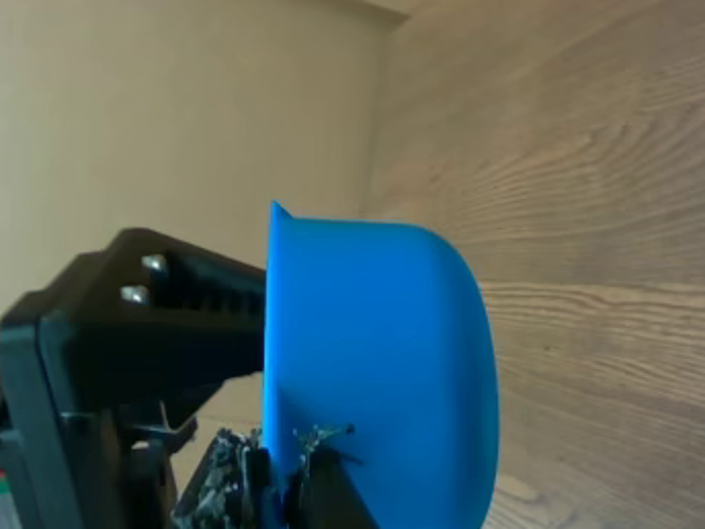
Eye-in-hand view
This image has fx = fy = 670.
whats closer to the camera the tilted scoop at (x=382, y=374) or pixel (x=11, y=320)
the tilted scoop at (x=382, y=374)
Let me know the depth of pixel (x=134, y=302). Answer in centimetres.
14.3 cm
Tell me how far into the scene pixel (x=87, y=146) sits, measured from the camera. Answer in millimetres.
771 mm
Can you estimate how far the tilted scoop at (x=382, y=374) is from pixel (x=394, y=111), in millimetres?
859 mm
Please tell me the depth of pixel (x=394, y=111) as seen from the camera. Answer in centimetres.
92.8 cm
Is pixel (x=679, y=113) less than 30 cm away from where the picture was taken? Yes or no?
no
